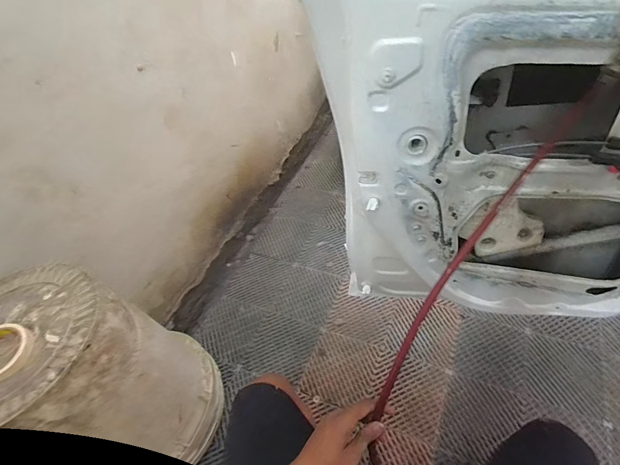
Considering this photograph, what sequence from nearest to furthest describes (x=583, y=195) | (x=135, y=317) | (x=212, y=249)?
(x=583, y=195), (x=135, y=317), (x=212, y=249)

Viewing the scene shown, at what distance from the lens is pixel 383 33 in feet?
1.301

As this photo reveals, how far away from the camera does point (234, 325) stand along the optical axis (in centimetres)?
116.8

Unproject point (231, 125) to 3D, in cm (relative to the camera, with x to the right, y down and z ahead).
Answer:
(-28.9, -40.4, 135.6)

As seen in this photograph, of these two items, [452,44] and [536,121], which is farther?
[536,121]

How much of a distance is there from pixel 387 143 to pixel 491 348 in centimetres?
80.9

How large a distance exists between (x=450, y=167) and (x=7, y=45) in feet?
2.591

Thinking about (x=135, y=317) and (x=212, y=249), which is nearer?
(x=135, y=317)

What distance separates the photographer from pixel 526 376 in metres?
0.913

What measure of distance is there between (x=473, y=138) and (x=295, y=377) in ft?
2.685

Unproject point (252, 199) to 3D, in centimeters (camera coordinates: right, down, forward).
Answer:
(-25.2, -15.0, 160.4)

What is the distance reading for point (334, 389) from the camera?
3.243 feet

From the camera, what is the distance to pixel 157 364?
2.504 feet

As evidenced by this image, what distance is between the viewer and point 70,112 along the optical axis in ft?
2.839

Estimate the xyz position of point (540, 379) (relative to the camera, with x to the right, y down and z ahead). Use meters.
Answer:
(0.635, 0.405, 0.899)

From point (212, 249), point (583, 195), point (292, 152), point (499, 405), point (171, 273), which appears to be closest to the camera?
point (583, 195)

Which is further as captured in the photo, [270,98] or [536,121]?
[270,98]

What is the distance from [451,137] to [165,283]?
103.9 centimetres

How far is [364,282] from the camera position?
2.742 feet

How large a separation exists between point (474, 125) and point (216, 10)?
0.958m

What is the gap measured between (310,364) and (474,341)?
0.499m

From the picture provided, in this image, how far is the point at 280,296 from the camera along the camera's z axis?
121.6cm

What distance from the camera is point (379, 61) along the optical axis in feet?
1.355
